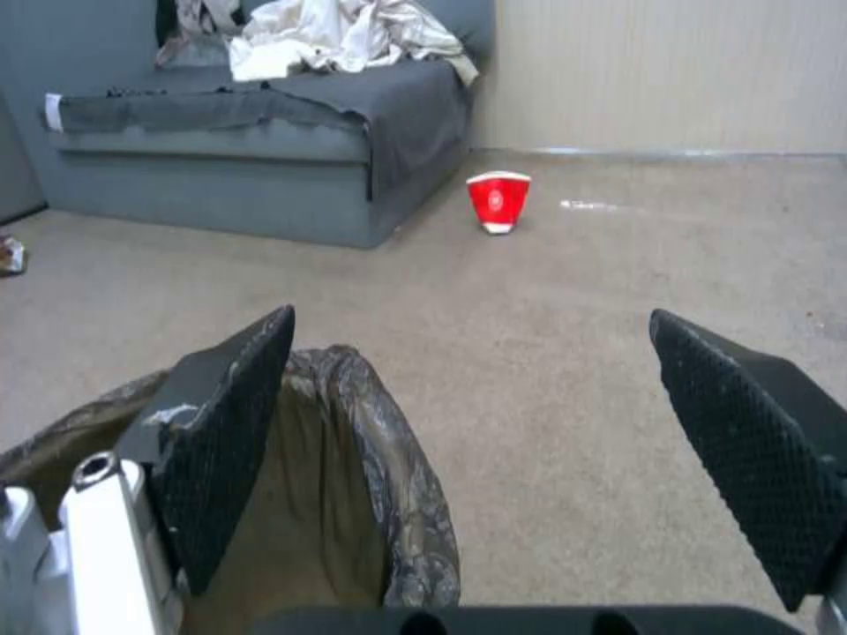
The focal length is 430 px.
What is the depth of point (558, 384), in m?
0.66
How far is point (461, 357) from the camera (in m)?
0.73
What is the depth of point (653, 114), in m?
1.35
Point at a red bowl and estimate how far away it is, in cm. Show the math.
Position in the image: (498, 192)
Opposite edges: (473, 202), (524, 202)
Size in the image = 524 - 473 = 51 px
Physical size ≈ 12.2 cm
Distance from the camera = focal length * physical size / size in the image = 430 * 12.2 / 51 = 102.9 cm
